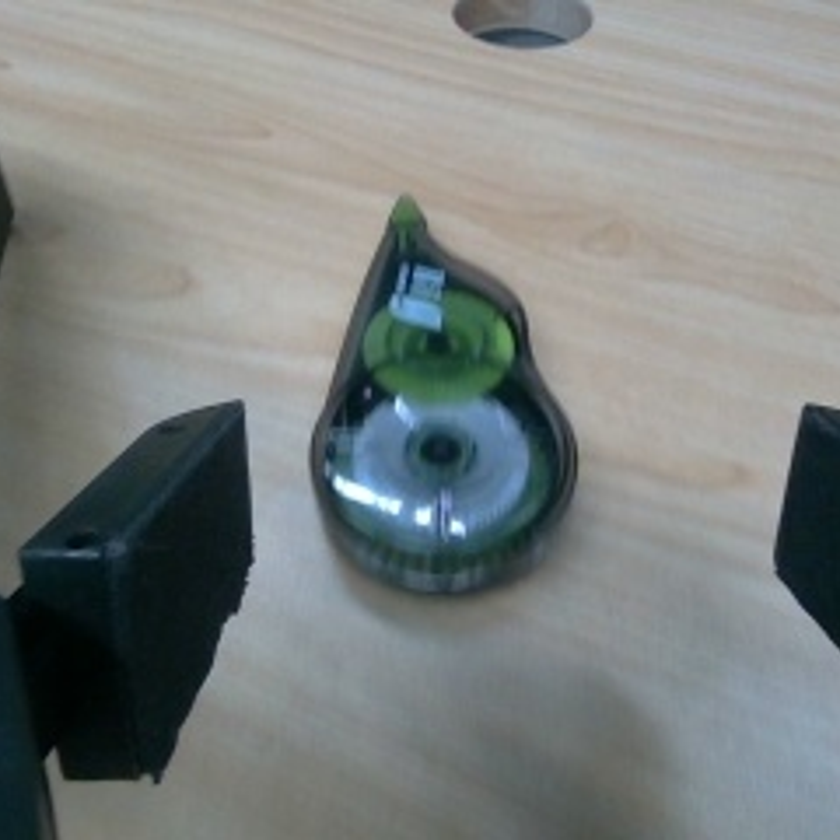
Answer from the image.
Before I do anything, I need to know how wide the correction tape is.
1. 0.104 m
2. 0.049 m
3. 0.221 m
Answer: 2. 0.049 m
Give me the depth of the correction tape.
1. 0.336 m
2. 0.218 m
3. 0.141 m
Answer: 3. 0.141 m
